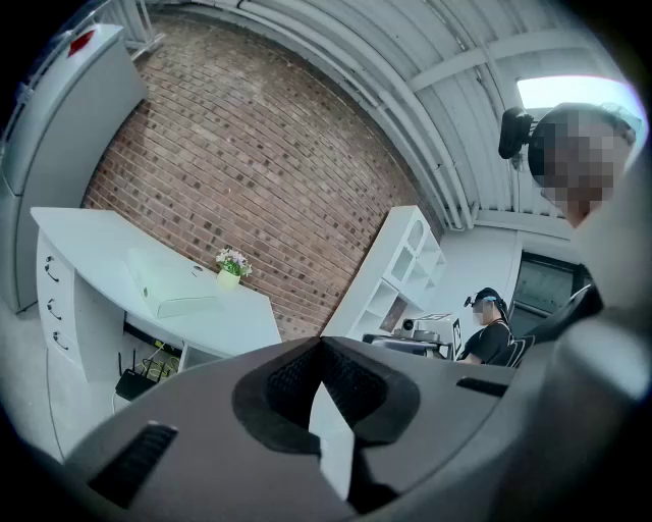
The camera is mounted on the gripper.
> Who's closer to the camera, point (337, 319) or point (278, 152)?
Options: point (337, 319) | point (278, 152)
point (278, 152)
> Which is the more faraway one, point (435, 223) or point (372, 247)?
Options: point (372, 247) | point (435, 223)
point (435, 223)
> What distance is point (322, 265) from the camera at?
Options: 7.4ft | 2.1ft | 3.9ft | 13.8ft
3.9ft
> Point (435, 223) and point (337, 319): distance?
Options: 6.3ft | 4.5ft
6.3ft
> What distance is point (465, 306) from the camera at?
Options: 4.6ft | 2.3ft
4.6ft
